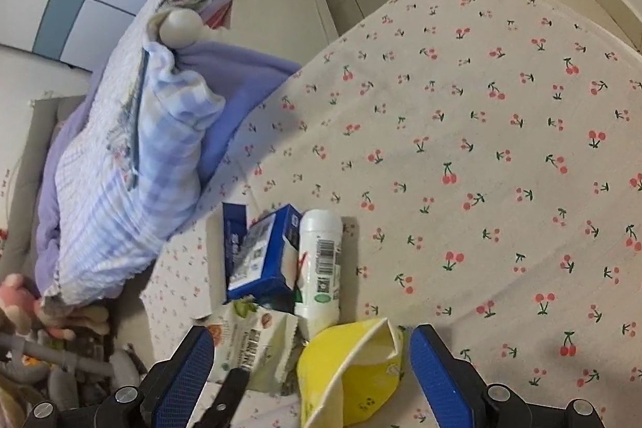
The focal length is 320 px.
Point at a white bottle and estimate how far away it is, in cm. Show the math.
Pixel: (321, 265)
Edges: (299, 274), (340, 275)
Size in pixels = √((340 - 299)² + (275 - 274)²) = 41 px
Actual size ≈ 3.4 cm
Distance = focal length × actual size / size in pixels = 320 × 3.4 / 41 = 26.5 cm
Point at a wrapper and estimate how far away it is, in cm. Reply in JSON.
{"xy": [258, 342], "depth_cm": 25.6}
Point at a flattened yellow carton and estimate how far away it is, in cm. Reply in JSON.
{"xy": [352, 379], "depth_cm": 22.7}
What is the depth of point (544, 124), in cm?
18.1
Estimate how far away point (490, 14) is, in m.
0.208
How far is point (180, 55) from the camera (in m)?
0.308
